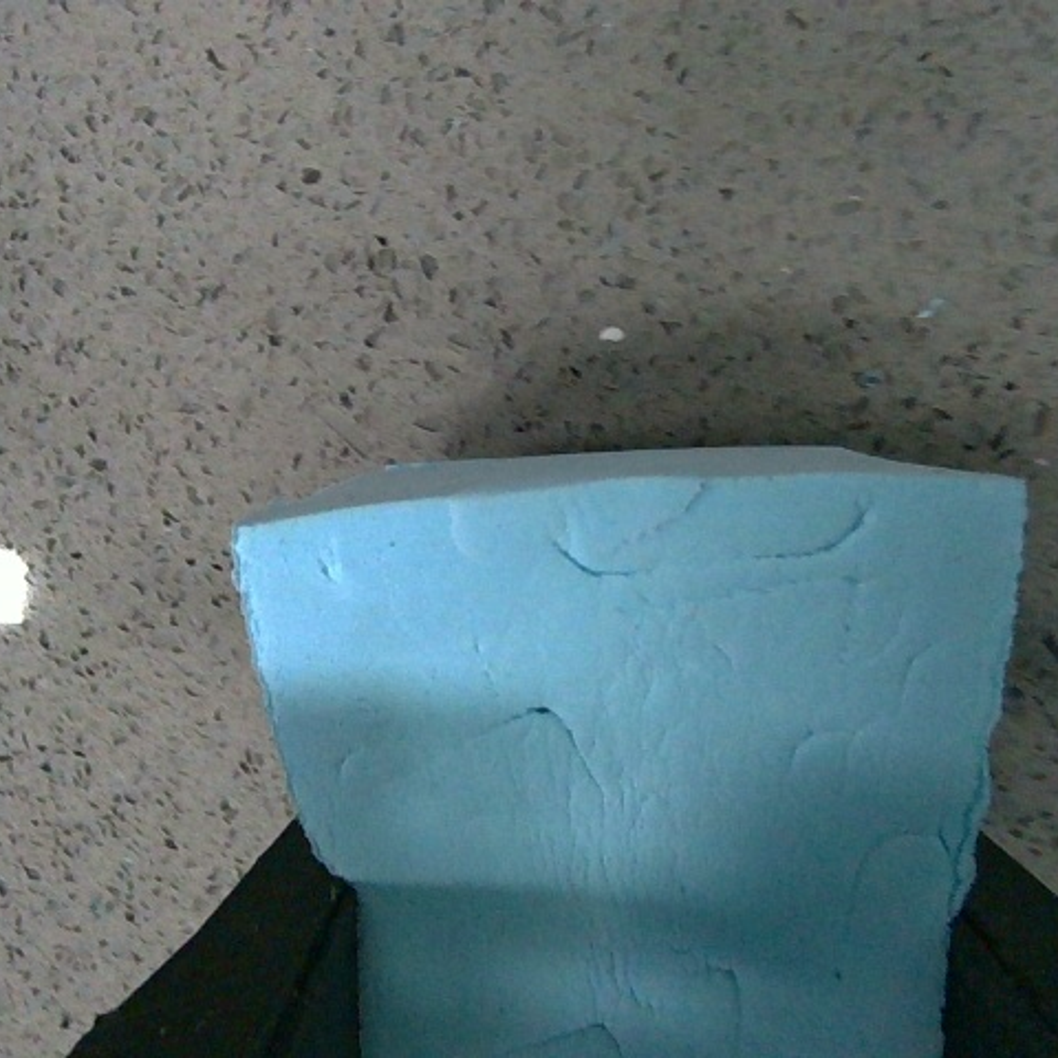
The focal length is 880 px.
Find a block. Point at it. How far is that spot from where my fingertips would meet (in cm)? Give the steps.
Where the fingertips would meet: at (583, 737), depth: about 10.0 cm
Block: at (633, 721), depth: about 6.7 cm
Ahead = object depth - fingertip depth = 6.7 - 10.0 = -3.3 cm
Right of the fingertips: about 0.1 cm
Down from the fingertips: about -0.9 cm
Total distance = sqrt(ahead^2 + right^2 + down^2) = sqrt((-3.3)^2 + 0.1^2 + (-0.9)^2) = 3.4 cm
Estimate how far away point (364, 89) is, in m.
0.13
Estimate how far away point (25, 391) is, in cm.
14.8
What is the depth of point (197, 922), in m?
0.15
